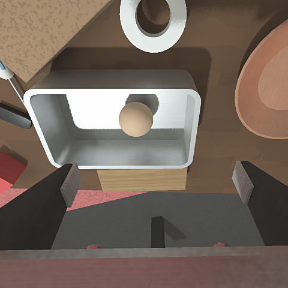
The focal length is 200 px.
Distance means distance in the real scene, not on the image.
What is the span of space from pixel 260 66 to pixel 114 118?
17.6 centimetres

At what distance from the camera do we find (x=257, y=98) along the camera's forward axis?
230 millimetres

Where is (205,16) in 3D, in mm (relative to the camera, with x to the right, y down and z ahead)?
(59, -121, 190)

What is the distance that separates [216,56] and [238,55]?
0.023 m

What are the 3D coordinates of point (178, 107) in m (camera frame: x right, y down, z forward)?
(0.042, -0.044, 0.246)

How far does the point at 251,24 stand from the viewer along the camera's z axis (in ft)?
0.626

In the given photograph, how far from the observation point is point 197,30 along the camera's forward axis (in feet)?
0.647

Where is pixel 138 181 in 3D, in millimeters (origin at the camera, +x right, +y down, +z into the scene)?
(-7, 52, 289)

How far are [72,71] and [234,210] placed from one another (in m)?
1.816

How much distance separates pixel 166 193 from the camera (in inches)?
62.52

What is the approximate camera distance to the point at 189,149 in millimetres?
222

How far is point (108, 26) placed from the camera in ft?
0.658

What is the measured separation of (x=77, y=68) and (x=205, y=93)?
0.483ft

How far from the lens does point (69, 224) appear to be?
6.244 ft

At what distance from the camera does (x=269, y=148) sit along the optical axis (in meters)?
0.281

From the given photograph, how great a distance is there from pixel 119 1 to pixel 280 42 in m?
0.158

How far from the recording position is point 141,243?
207.8 centimetres
